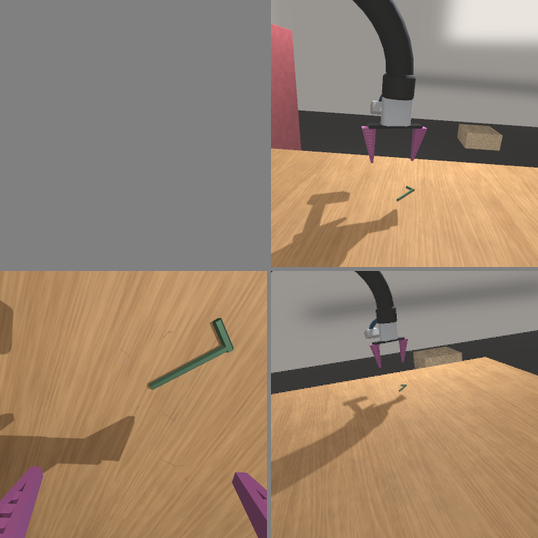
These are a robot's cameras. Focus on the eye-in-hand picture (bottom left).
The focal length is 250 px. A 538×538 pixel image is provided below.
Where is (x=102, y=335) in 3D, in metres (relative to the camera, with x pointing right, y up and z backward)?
(-0.020, 0.046, -0.167)

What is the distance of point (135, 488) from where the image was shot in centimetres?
23.5

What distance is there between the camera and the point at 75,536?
26.6 centimetres

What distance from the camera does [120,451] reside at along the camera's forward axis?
0.213m

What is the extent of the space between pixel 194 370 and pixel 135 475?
10.6 cm

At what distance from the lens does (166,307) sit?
16.1cm

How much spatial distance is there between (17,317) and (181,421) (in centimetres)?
13.8

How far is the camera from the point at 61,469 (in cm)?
22.1

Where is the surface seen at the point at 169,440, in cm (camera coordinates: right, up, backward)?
(2.9, -2.9, -21.0)

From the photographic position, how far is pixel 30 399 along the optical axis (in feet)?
0.612

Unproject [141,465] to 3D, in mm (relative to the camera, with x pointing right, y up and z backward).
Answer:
(6, -52, -221)

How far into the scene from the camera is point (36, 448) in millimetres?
209

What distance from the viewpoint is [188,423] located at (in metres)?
0.203

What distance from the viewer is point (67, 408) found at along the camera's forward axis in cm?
19.2
